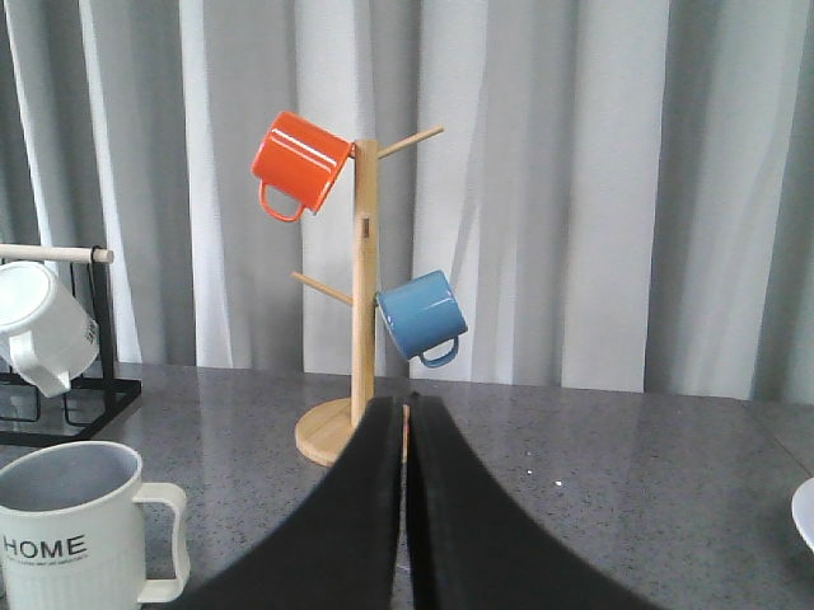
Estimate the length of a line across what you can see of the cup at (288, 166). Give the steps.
Actual size ≈ 6.7 cm
Edges: (259, 151), (329, 188)
Size in the image = √((329 - 259)² + (188 - 151)²) = 79 px
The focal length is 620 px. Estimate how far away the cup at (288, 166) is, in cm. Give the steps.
Depth = focal length · actual size / size in the image = 620 · 6.7 / 79 = 52.6 cm
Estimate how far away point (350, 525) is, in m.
0.07
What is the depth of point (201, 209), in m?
0.71
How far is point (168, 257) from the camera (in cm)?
78.1
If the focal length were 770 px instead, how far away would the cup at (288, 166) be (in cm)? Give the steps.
Depth = focal length · actual size / size in the image = 770 · 6.7 / 79 = 65.3 cm
